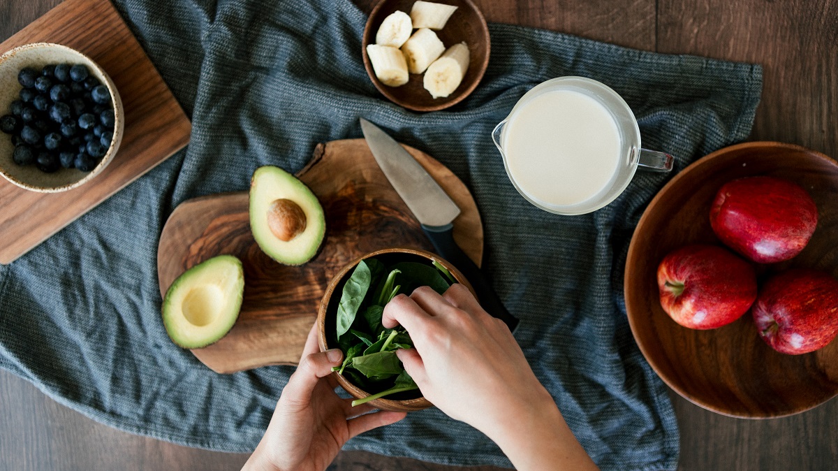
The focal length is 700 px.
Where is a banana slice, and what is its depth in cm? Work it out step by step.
Location: (447, 71)
Opposite edges: (431, 96), (466, 45)
Apparent size = √((466 − 431)² + (96 − 45)²) = 62 px
True size ≈ 6.2 cm
Distance = focal length × true size / apparent size = 700 × 6.2 / 62 = 70.0 cm
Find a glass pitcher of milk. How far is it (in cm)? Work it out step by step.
Location: (572, 146)
Opposite edges: (491, 134), (671, 159)
Apparent size = √((671 − 491)² + (159 − 134)²) = 182 px
True size ≈ 17.3 cm
Distance = focal length × true size / apparent size = 700 × 17.3 / 182 = 66.5 cm
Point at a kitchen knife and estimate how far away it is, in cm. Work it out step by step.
Location: (431, 212)
Opposite edges: (362, 118), (512, 331)
Apparent size = √((512 − 362)² + (331 − 118)²) = 261 px
True size ≈ 25.5 cm
Distance = focal length × true size / apparent size = 700 × 25.5 / 261 = 68.4 cm
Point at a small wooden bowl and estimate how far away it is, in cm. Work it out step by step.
Location: (332, 308)
Opposite edges: (369, 402), (381, 249)
Apparent size = √((381 − 369)² + (402 − 249)²) = 153 px
True size ≈ 12.8 cm
Distance = focal length × true size / apparent size = 700 × 12.8 / 153 = 58.6 cm
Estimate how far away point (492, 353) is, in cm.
51.9
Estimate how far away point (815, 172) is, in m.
0.673
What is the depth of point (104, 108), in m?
0.703
